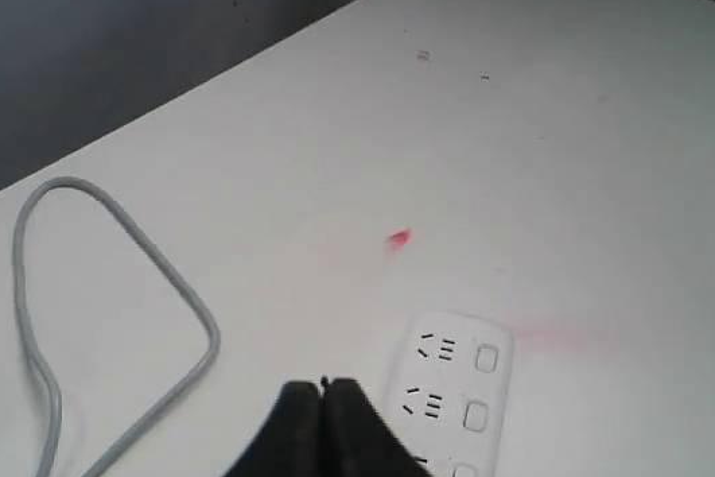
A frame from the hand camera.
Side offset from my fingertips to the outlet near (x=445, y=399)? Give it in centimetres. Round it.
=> 8 centimeters right, roughly.
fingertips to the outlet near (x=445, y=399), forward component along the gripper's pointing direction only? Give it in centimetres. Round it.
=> Approx. 26 centimeters.
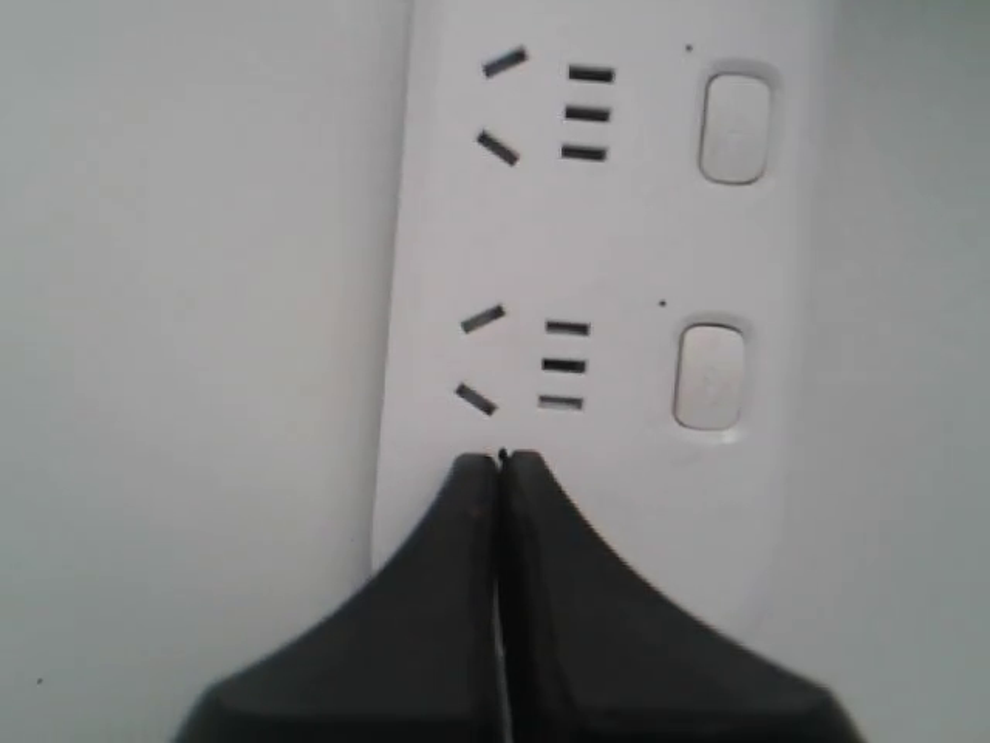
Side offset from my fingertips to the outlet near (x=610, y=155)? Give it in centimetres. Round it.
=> 2 centimeters right, roughly.
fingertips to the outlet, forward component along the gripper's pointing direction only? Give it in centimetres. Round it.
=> Approx. 3 centimeters.
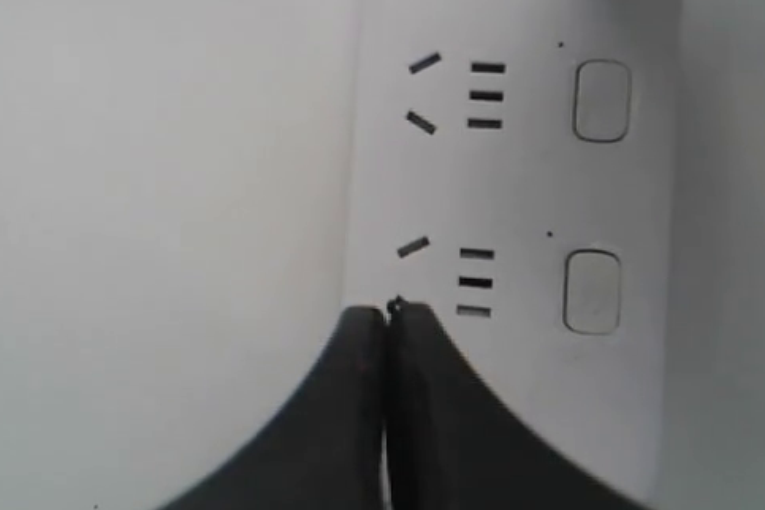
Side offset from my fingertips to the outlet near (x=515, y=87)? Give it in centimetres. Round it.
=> 3 centimeters right, roughly.
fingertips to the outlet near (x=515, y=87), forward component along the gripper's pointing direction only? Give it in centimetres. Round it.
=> Approx. 7 centimeters.
